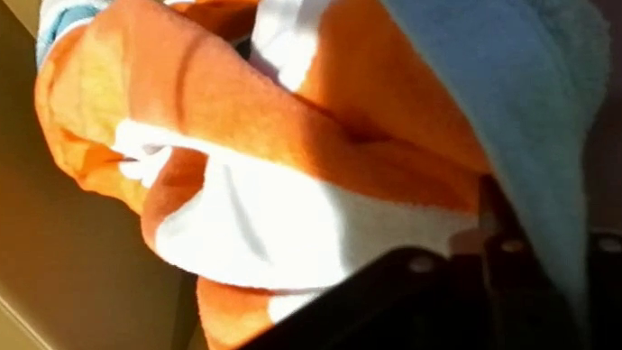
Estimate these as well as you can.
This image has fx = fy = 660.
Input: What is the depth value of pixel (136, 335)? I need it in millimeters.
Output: 855 millimeters
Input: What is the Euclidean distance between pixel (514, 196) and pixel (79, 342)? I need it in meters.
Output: 0.726 meters
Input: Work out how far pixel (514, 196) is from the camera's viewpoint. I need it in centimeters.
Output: 13.3 centimeters
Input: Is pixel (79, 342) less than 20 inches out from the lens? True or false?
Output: False
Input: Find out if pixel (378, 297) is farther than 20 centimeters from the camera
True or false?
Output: False
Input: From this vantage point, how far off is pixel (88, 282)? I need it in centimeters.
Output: 80.8 centimeters
